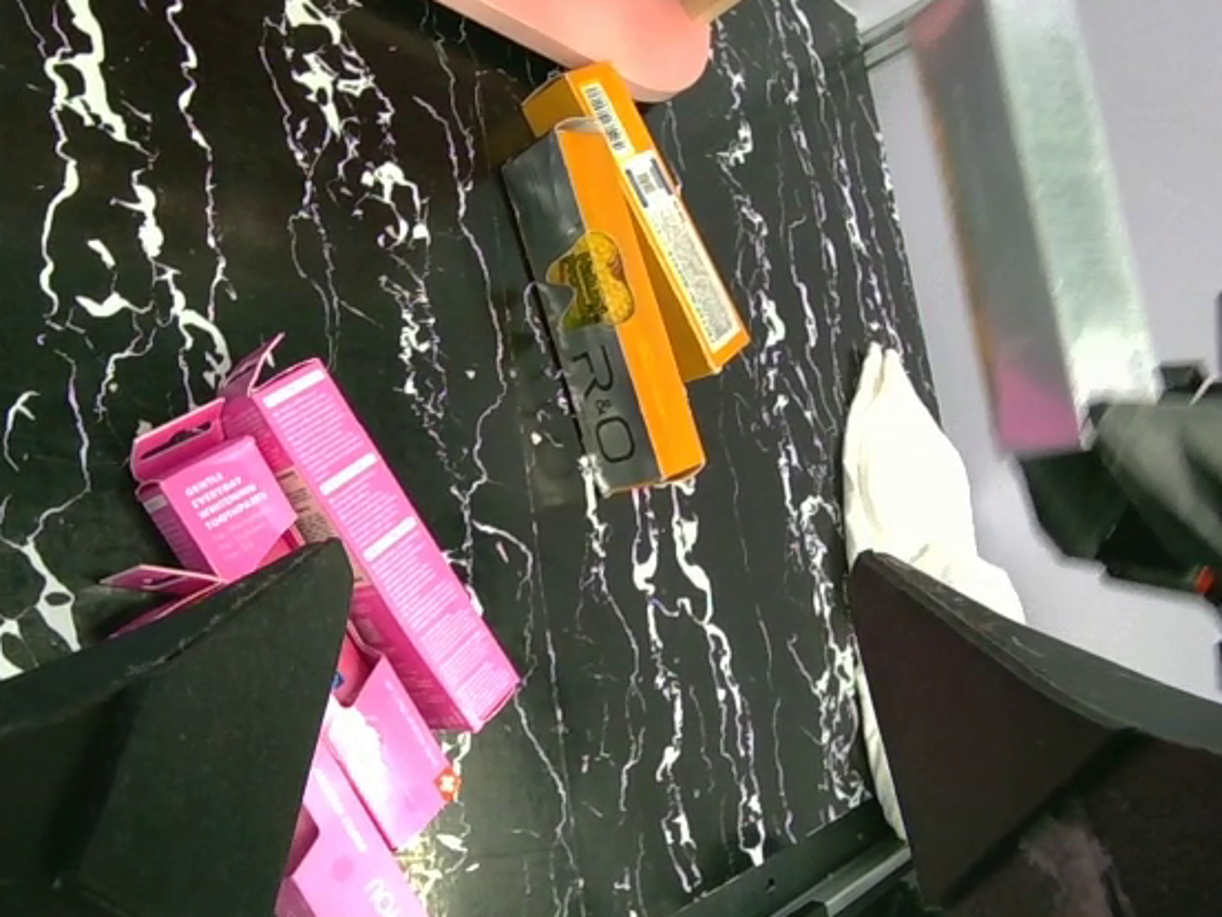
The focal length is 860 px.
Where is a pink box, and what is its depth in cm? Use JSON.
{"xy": [354, 915], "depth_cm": 29.6}
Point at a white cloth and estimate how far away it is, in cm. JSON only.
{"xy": [904, 473], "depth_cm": 70.7}
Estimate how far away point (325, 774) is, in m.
0.298
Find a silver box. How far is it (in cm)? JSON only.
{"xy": [1041, 235], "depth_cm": 29.3}
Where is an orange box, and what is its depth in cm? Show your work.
Location: (564, 184)
Edge pixels: (550, 134), (654, 483)
Size in the image = sqrt((654 - 550)^2 + (483 - 134)^2) = 364 px
Physical size ≈ 18.7 cm
Distance = focal length * physical size / size in the image = 860 * 18.7 / 364 = 44.2 cm
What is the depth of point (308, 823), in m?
0.292
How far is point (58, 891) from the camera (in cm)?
7.0
